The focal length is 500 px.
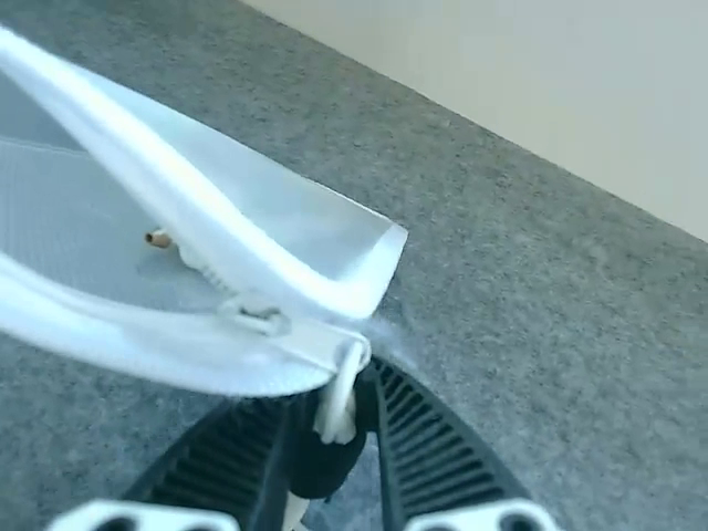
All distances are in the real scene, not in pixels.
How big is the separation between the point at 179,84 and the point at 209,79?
24 millimetres

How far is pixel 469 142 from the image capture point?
1.286 ft

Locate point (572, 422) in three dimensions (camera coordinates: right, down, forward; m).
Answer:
(0.089, 0.068, 0.218)

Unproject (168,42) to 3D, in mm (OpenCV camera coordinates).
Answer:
(-163, -184, 412)

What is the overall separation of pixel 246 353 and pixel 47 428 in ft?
0.43

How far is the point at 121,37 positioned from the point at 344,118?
196mm

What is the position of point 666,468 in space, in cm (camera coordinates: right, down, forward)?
(12.7, 8.6, 21.2)

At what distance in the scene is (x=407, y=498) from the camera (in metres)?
0.08

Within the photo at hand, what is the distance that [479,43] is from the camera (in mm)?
391

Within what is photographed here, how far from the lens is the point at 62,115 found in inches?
3.15

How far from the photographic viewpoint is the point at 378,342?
0.749 ft

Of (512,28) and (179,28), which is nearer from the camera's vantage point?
(512,28)

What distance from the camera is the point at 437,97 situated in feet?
1.42

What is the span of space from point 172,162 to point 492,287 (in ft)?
0.71

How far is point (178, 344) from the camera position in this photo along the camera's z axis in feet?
0.27

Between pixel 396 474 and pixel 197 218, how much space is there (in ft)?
0.18

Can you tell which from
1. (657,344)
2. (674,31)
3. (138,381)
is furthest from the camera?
(674,31)

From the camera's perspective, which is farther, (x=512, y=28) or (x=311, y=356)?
(x=512, y=28)

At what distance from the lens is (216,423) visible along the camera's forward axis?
3.74 inches

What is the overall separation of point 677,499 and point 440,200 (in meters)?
0.20

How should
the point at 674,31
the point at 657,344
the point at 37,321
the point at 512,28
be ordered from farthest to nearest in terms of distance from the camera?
the point at 512,28 → the point at 674,31 → the point at 657,344 → the point at 37,321

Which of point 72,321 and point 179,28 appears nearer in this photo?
point 72,321

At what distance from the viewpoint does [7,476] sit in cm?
15.9
